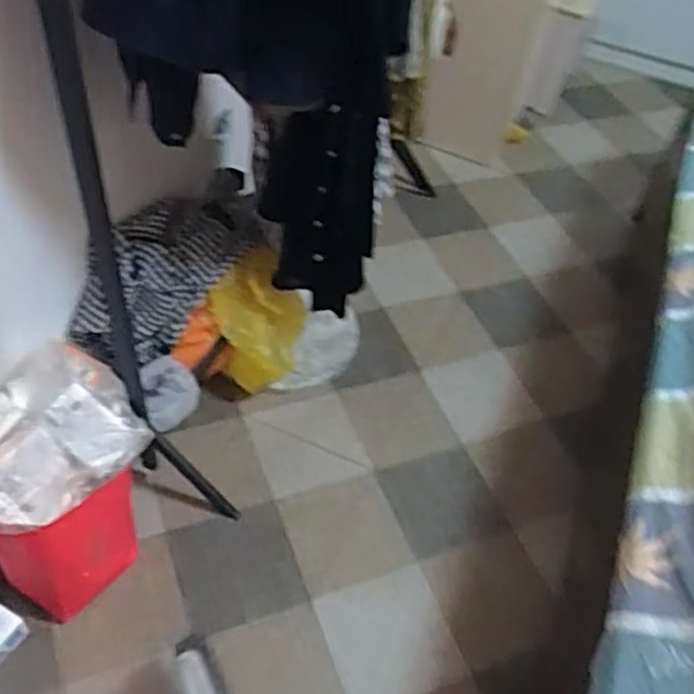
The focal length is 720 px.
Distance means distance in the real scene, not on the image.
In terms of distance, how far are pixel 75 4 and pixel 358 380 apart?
0.976 meters

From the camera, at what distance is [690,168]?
143.8cm

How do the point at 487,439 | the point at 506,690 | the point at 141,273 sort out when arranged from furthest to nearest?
the point at 487,439, the point at 141,273, the point at 506,690

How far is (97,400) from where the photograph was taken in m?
1.198

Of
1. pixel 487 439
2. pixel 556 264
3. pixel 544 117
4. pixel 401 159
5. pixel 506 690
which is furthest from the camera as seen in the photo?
pixel 544 117

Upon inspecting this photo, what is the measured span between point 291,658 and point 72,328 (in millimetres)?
708

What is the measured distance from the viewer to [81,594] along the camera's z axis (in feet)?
3.939

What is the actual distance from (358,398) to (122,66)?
86.9cm

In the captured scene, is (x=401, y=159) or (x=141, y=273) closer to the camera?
(x=141, y=273)

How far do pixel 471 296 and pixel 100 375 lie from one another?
904 millimetres

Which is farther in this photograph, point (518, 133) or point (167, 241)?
point (518, 133)

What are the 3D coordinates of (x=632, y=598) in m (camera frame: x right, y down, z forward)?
(0.336, 0.296, 0.848)

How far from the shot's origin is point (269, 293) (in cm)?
142.8

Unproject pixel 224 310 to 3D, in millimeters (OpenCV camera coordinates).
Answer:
(-244, -73, 1434)

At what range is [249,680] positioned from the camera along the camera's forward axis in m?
1.192

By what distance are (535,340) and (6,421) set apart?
1148 millimetres

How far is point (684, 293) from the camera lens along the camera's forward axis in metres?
1.159

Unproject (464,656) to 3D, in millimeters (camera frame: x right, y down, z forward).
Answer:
(201, 529, 1231)

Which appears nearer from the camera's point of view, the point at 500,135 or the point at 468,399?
the point at 468,399

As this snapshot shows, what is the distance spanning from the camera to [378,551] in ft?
4.481

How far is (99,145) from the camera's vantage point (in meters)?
1.066

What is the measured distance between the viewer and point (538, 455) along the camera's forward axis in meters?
1.533

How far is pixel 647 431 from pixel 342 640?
2.072 ft
